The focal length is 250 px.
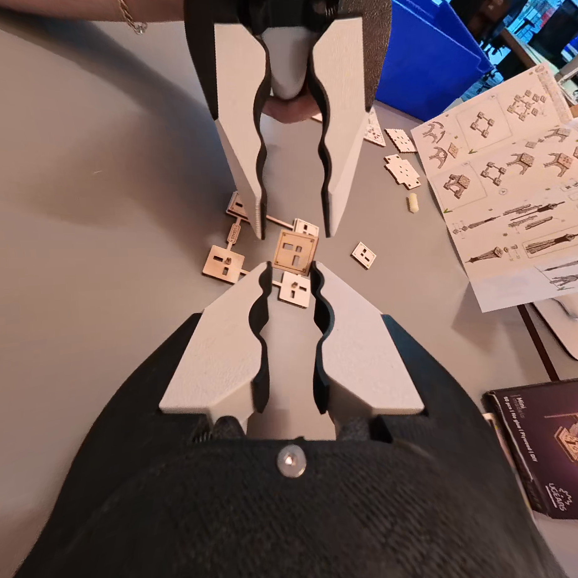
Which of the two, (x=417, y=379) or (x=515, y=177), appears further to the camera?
(x=515, y=177)

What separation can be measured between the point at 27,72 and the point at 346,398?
30.6cm

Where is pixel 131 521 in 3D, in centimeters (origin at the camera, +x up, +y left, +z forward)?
(-3.9, 2.6, 4.3)

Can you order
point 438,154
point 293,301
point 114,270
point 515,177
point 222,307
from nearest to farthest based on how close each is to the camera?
1. point 222,307
2. point 114,270
3. point 293,301
4. point 515,177
5. point 438,154

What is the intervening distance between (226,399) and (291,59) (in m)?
0.19

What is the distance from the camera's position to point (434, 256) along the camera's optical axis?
0.30m

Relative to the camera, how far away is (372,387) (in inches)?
2.67

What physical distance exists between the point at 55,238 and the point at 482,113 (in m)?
0.51

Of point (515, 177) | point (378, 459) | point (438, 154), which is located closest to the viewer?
point (378, 459)

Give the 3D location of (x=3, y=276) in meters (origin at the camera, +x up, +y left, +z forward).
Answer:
(0.007, 0.153, 0.136)

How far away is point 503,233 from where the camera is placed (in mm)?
295

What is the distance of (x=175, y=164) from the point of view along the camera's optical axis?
0.21m

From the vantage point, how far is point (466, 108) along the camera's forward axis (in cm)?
35.8

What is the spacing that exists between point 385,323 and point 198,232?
0.15 meters

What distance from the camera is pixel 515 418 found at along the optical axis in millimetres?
220

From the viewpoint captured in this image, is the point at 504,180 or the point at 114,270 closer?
the point at 114,270

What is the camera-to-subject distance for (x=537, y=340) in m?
0.32

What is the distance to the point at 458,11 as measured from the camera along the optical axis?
234.5cm

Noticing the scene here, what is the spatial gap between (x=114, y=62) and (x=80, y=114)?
7.7 centimetres

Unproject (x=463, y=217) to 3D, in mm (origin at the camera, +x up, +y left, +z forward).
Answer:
(95, -231, 329)

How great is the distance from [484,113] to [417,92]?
114mm

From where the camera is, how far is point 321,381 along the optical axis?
0.07 meters

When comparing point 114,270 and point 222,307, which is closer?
point 222,307
